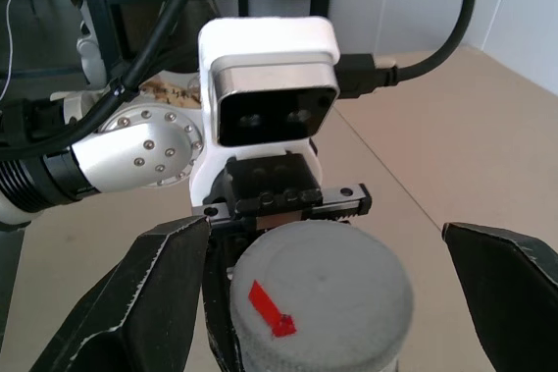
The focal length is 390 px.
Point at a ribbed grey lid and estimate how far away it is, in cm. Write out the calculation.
Pixel: (319, 300)
Edges: (231, 320), (411, 320)
Size in the image = 411 - 231 = 180 px
Real size ~ 4.5 cm
Depth = focal length * real size / size in the image = 390 * 4.5 / 180 = 9.8 cm
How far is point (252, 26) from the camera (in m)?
0.120
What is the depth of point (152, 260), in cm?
6.9
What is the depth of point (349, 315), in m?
0.097
